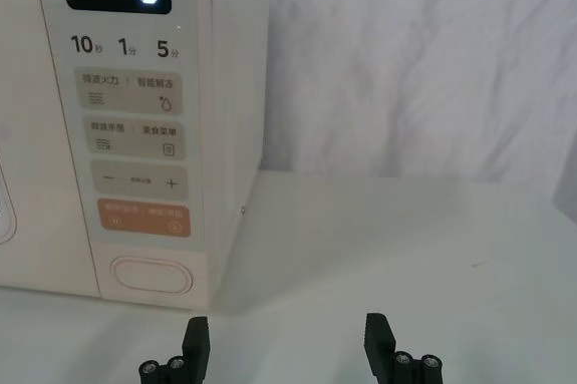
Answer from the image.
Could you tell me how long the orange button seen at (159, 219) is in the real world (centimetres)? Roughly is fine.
6 cm.
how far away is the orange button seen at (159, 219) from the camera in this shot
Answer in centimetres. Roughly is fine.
24 cm.
